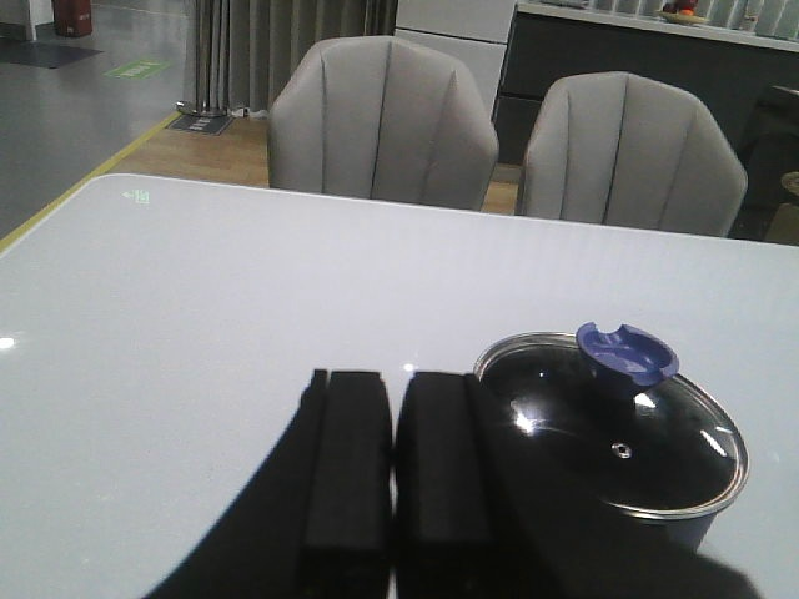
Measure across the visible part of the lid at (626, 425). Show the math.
Physical span ≈ 16.8 cm
Edges: (510, 338), (729, 502)
Apparent span = √((729 − 510)² + (502 − 338)²) = 274 px
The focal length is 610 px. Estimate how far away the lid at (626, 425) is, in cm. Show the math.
Depth = focal length × physical span ÷ apparent span = 610 × 16.8 ÷ 274 = 37.4 cm
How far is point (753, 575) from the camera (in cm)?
40.6
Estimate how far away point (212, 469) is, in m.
0.423
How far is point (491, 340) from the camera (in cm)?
61.8
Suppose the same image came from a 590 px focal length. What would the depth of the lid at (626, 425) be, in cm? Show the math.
Depth = focal length × physical span ÷ apparent span = 590 × 16.8 ÷ 274 = 36.2 cm
